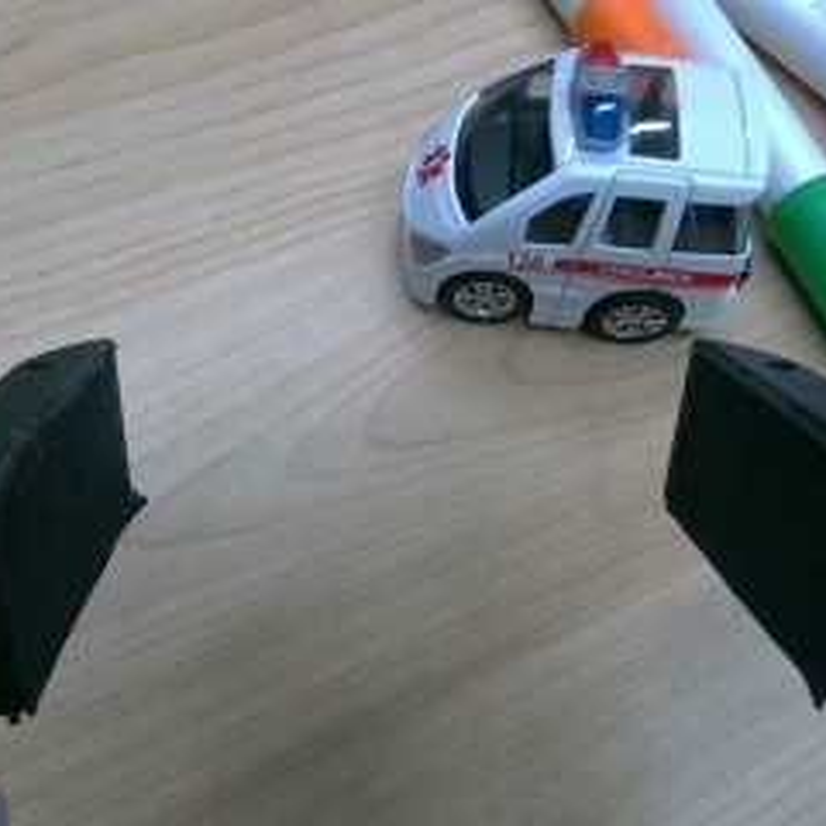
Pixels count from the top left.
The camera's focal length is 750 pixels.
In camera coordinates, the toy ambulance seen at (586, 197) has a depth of 12.1 centimeters.
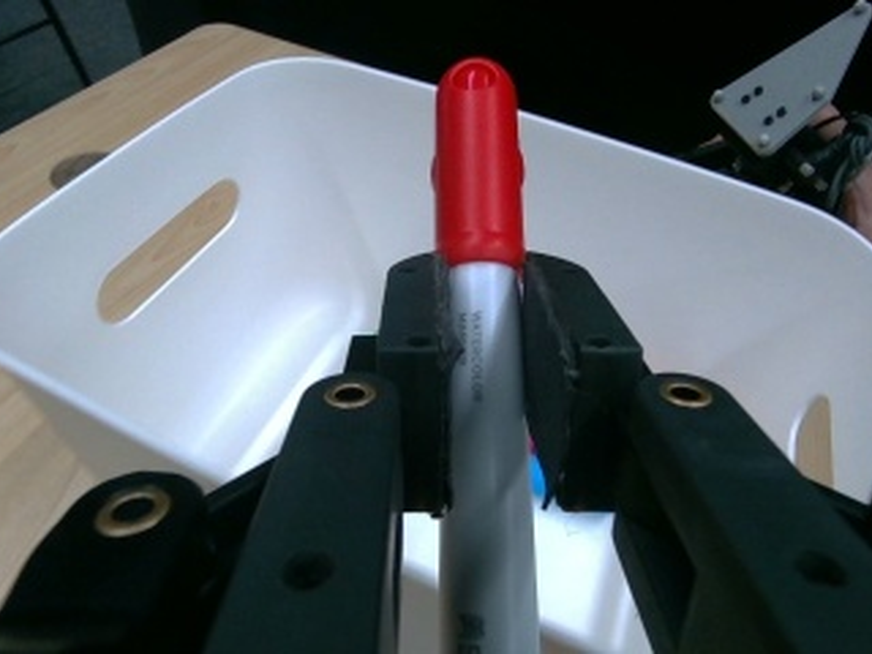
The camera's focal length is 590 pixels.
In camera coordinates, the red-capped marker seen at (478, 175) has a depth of 12.2 centimeters.
